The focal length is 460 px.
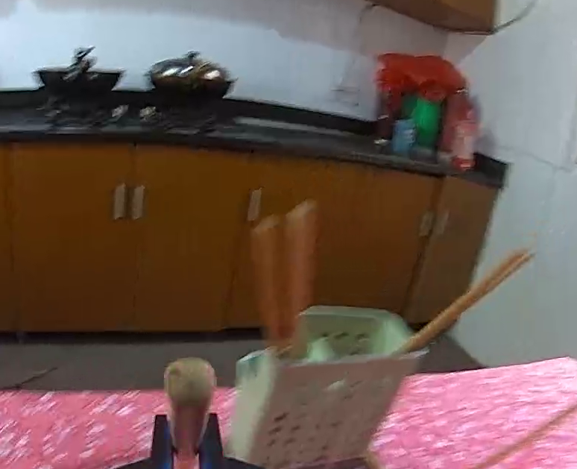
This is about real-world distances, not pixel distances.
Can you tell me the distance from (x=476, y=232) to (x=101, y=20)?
1.83 metres

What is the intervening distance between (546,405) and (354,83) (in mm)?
1850

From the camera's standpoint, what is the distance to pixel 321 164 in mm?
1586

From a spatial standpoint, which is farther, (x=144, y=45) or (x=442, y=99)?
(x=442, y=99)

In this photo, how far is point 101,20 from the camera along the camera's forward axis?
5.392ft

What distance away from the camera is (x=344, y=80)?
2.14 metres

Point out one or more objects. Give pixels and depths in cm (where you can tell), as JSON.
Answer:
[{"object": "wooden chopstick", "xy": [188, 405]}, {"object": "pale perforated utensil holder", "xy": [319, 409], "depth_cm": 33.0}, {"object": "kitchen counter", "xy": [114, 130], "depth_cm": 129.2}]

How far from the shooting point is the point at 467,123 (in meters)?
1.90

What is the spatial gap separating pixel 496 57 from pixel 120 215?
1.85 metres

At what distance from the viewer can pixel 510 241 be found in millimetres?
1893

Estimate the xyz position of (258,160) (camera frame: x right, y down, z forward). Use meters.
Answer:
(-0.093, -0.242, 1.495)

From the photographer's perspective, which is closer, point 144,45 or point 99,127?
point 99,127

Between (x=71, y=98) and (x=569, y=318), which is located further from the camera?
(x=569, y=318)

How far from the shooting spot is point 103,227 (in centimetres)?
137.4

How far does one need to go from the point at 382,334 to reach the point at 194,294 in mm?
1279

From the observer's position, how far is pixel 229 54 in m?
1.90

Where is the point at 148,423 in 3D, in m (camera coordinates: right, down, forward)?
(-0.128, 0.177, 0.389)

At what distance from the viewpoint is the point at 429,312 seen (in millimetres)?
2052
